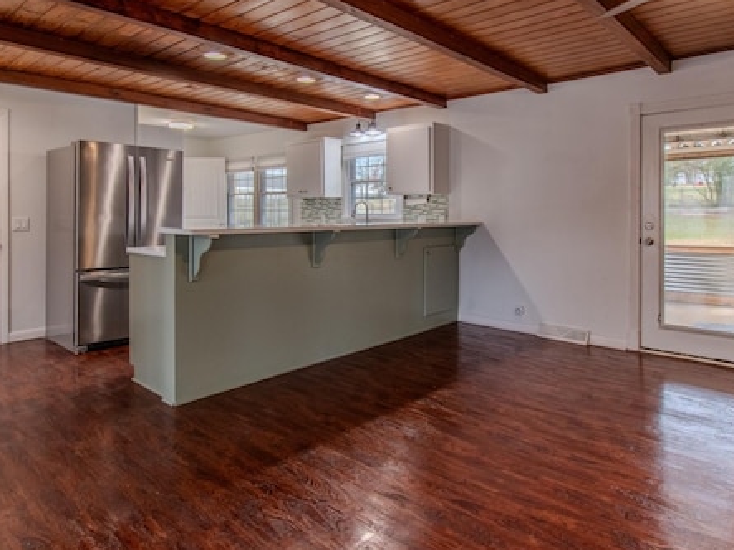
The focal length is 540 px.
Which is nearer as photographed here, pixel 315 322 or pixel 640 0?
pixel 640 0

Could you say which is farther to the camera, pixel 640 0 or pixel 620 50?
pixel 620 50

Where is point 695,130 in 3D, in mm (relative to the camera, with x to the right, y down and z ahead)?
(2642, -1166, 4293)

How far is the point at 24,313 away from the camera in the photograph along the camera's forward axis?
5155 millimetres

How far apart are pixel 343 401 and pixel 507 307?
2.69 m

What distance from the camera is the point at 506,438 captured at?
287 centimetres

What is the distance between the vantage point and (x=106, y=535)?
202 centimetres

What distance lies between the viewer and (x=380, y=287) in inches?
192

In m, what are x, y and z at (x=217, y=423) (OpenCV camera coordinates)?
(-0.84, 0.84, 3.09)

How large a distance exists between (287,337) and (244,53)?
2.10 meters

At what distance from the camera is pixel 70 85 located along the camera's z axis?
16.7 ft

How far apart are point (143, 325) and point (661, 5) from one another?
391 centimetres

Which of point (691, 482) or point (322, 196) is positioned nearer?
point (691, 482)

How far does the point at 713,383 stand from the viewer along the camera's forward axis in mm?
3783

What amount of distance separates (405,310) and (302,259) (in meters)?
1.45

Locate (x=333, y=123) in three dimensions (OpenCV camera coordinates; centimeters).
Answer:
(-43, -198, 711)

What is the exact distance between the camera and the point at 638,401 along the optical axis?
11.2ft

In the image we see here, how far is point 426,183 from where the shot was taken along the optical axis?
224 inches

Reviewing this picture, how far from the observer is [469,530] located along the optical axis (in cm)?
203

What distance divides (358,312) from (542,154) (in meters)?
2.36

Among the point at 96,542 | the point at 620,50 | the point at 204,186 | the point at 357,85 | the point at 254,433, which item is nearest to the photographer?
the point at 96,542

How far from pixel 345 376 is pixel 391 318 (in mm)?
1173

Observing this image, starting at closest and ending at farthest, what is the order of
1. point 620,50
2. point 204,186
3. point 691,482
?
point 691,482 → point 620,50 → point 204,186
